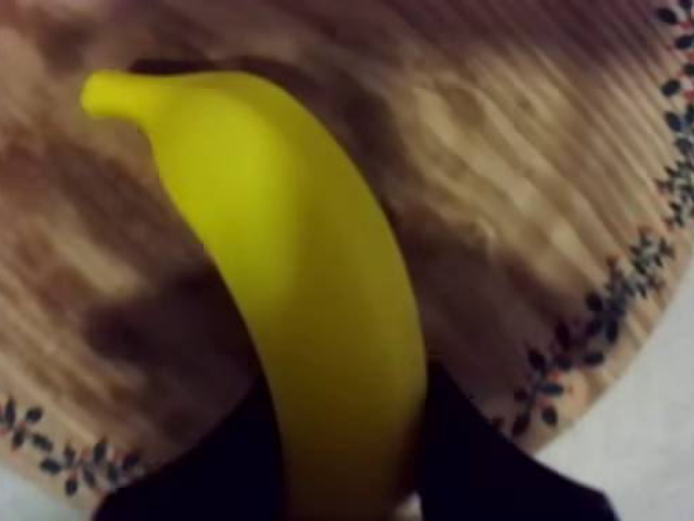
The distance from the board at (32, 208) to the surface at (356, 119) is 0.097m.
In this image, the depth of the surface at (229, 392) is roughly 0.153m.
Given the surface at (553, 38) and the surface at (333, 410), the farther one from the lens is the surface at (553, 38).
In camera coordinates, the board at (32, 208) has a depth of 0.139m.
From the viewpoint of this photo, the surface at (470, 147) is 0.139m away.
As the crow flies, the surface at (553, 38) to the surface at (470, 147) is 0.040m.
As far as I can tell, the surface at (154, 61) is 0.131m from the camera.
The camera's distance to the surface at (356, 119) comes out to 0.138m.
